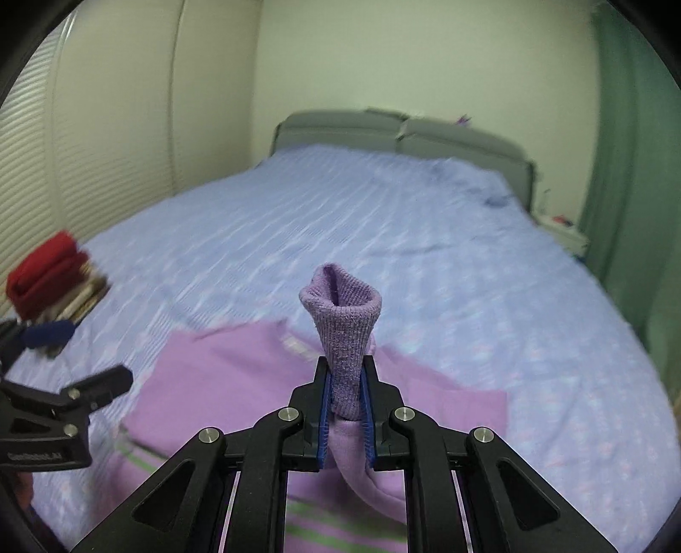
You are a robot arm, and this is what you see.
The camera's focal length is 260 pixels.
From where the picture was taken, the spot at pixel 555,235 is about 139 centimetres away.
The estimated depth of the spot at pixel 503,383 from the camera is 26 centimetres.
Of the spot at pixel 394,211 and the spot at pixel 137,420, the one in front from the camera's view is the spot at pixel 137,420.
The spot at pixel 411,448 appears at a camera distance of 6 centimetres.
A string stretched from the spot at pixel 555,235 to the spot at pixel 503,383 would measure 180 centimetres.
